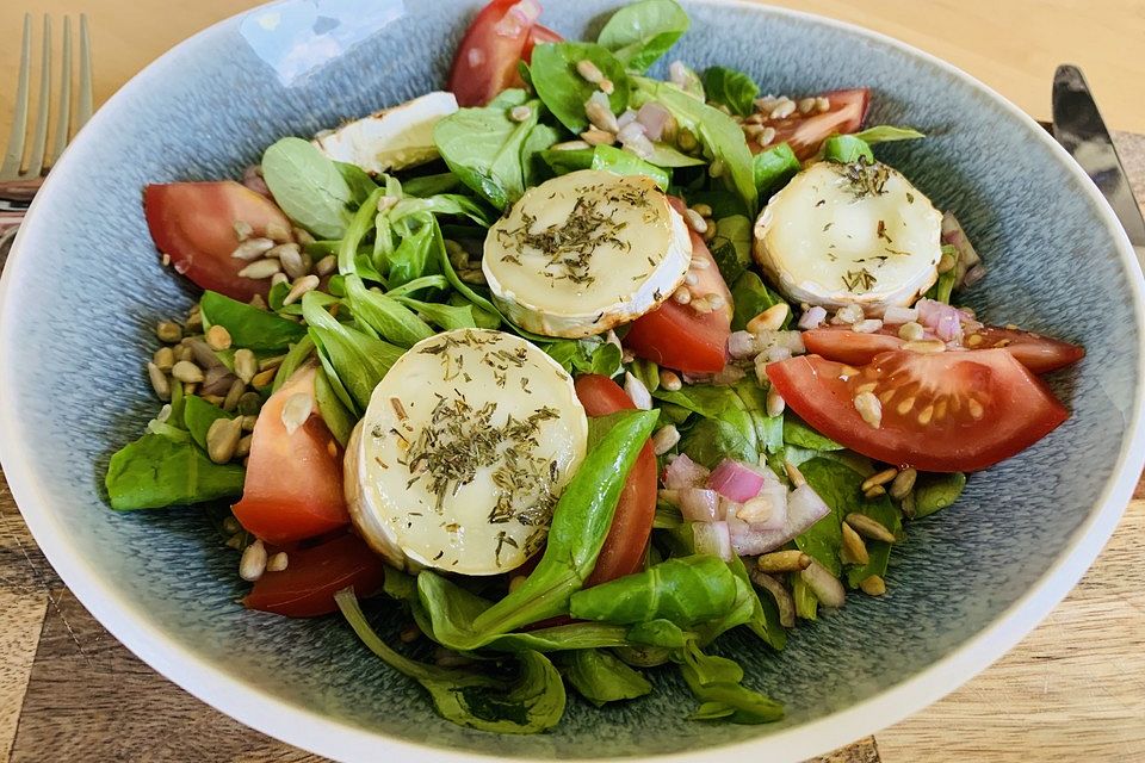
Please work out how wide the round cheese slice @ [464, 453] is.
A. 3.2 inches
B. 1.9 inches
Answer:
B.
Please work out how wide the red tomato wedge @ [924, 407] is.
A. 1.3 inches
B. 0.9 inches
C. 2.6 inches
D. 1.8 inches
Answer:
B.
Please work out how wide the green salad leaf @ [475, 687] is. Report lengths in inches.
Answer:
0.7 inches
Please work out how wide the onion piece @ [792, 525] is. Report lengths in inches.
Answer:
0.3 inches
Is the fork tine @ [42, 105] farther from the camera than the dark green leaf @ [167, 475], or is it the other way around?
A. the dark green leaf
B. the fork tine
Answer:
B.
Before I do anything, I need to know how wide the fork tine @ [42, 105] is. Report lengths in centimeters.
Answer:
0.3 centimeters
